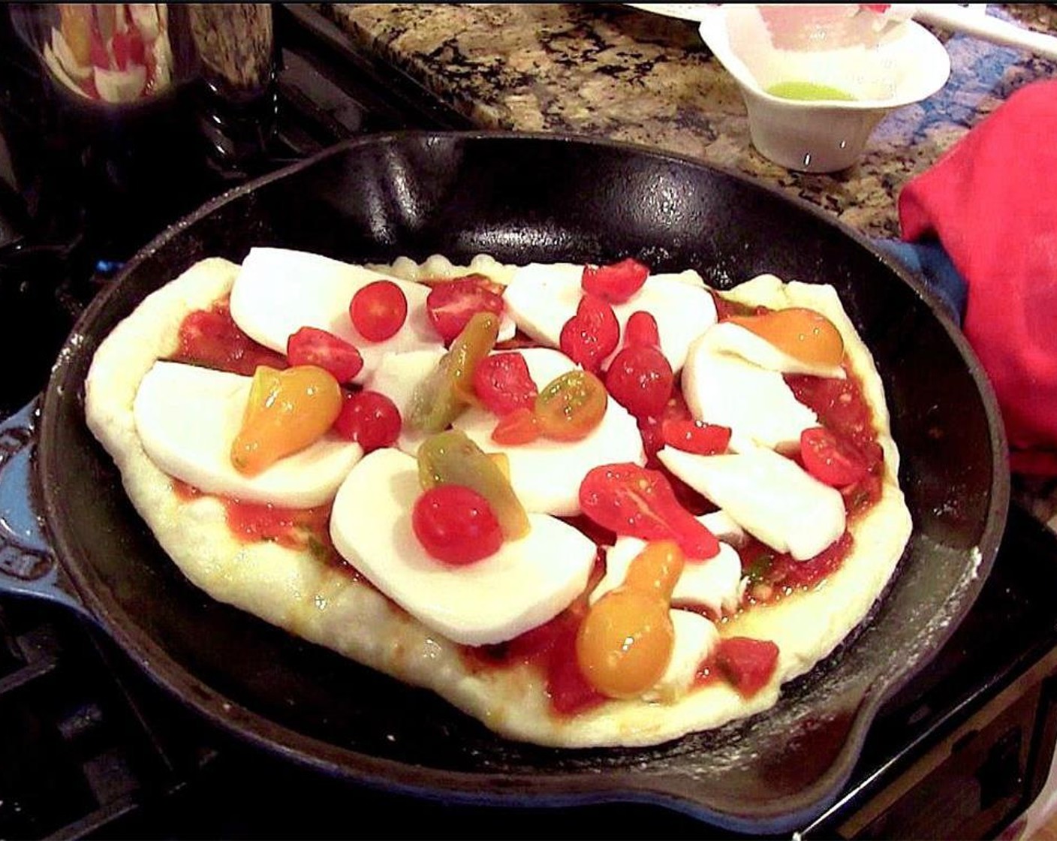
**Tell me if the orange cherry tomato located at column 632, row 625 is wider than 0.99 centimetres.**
Yes

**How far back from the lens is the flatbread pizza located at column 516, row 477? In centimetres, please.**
51.4 centimetres

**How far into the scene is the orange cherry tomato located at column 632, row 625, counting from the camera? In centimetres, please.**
46.6 centimetres

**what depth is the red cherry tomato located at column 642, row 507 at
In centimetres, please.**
50.2 centimetres

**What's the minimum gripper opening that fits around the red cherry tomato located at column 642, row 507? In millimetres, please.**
20 millimetres

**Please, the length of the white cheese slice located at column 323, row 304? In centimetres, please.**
9.3 centimetres

